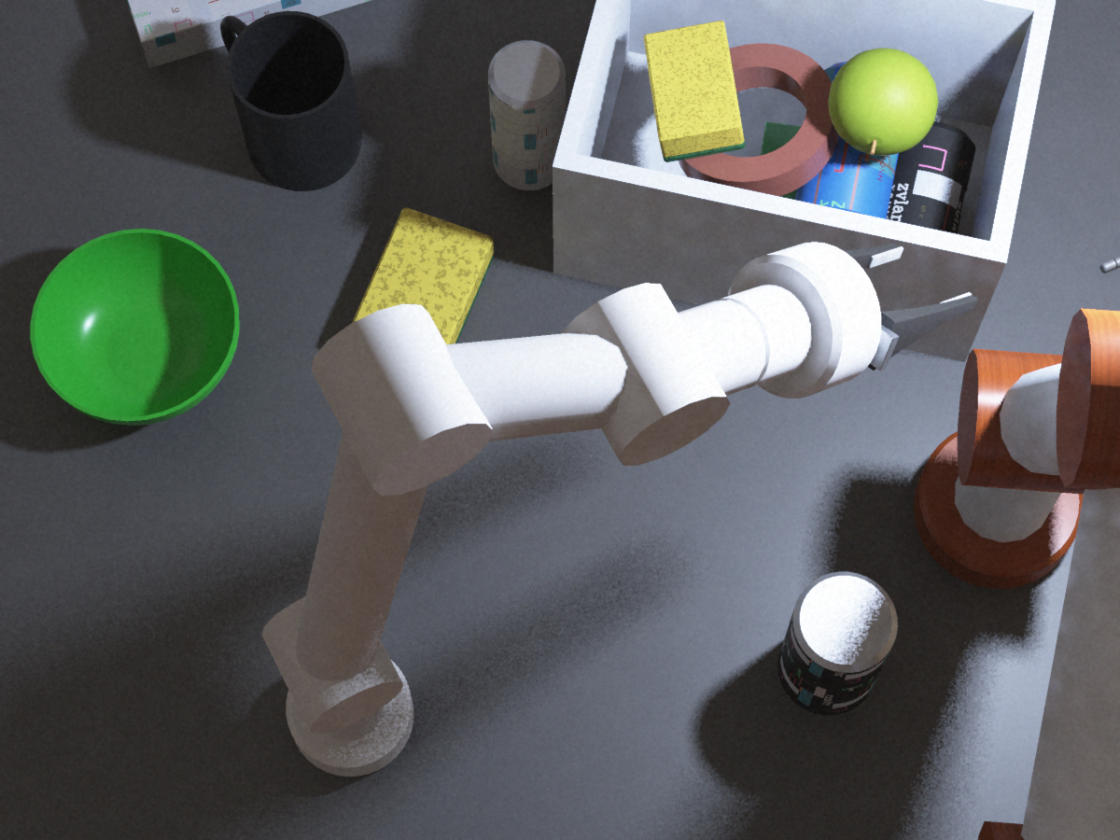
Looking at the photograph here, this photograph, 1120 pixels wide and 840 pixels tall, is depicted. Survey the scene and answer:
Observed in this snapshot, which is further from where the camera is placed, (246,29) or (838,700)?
(246,29)

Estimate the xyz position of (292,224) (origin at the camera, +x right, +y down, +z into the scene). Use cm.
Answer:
(-19.4, -14.2, 173.4)

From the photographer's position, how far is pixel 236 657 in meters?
1.620

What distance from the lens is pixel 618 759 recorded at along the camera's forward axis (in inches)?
62.80

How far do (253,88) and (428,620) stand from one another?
1.347ft

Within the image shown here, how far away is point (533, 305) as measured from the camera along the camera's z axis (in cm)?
171.1

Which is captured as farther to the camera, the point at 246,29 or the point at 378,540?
the point at 246,29

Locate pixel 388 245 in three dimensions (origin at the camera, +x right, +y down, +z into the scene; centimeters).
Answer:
(-12.2, -12.4, 169.6)

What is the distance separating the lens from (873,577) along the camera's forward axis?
5.378ft

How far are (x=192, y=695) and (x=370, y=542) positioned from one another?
417 millimetres

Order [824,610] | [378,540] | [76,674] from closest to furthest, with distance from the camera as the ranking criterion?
[378,540], [824,610], [76,674]

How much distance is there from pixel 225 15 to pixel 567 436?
40.4 centimetres

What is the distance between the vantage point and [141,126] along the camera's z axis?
5.783 feet

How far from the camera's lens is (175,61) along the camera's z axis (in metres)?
1.782

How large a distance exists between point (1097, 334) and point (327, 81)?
31.21 inches

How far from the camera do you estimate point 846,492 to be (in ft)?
5.450

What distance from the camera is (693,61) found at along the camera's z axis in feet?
5.307
